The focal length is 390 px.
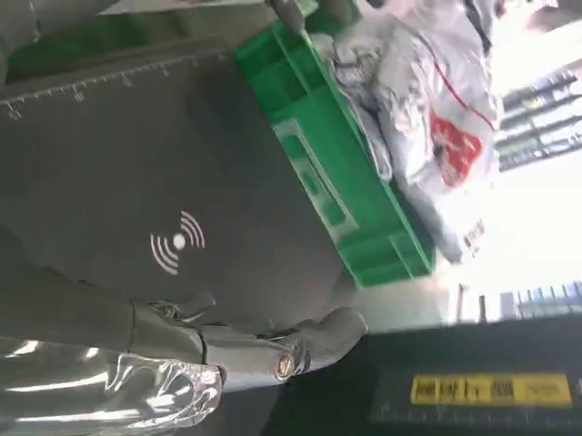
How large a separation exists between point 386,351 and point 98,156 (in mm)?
263

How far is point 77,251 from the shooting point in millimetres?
218

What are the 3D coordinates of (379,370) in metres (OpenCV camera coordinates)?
(0.068, 0.118, 0.309)

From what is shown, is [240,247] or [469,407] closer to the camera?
[469,407]

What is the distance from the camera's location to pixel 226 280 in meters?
0.320

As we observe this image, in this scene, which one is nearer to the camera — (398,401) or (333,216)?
(398,401)

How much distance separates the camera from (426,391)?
27.3cm

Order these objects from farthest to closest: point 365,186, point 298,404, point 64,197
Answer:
point 365,186, point 298,404, point 64,197

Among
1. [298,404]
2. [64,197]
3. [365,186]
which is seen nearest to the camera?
[64,197]

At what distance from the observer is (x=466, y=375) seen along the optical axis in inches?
10.61

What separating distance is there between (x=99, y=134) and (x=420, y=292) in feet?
2.207

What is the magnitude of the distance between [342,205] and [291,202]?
8.0 centimetres

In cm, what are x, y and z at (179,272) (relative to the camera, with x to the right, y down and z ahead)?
(-8.1, 4.0, 28.0)

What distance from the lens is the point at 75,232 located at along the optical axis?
0.723 ft

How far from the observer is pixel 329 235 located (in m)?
0.501

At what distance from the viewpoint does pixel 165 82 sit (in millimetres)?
315

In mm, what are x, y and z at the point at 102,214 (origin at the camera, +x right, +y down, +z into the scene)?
(-118, -2, 238)

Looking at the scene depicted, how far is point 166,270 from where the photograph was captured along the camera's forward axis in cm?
27.1

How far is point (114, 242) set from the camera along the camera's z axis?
24.1 centimetres

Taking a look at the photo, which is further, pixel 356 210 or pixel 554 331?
pixel 356 210

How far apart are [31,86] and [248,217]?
201 mm

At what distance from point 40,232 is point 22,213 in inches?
0.52

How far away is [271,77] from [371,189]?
0.557 ft
